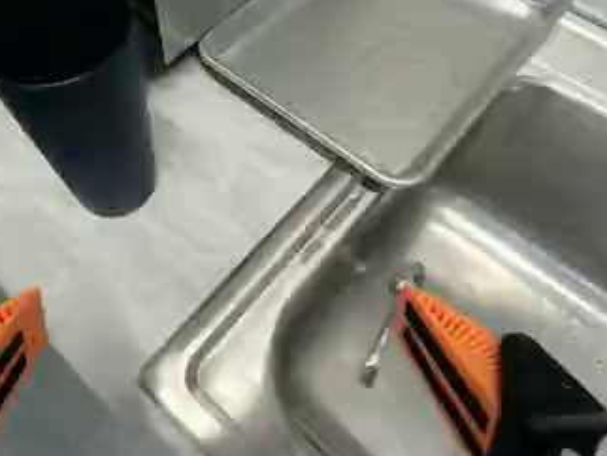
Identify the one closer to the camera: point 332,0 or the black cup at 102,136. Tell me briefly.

Closer: the black cup at 102,136

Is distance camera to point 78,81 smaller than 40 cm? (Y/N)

Y

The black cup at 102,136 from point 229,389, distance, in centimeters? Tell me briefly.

18.8 cm

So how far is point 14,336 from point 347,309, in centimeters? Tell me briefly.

Straight line: 44.3 cm.

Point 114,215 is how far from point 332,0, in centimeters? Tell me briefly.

roughly 32.7 cm

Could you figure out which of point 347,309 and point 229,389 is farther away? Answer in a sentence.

The more distant is point 347,309.

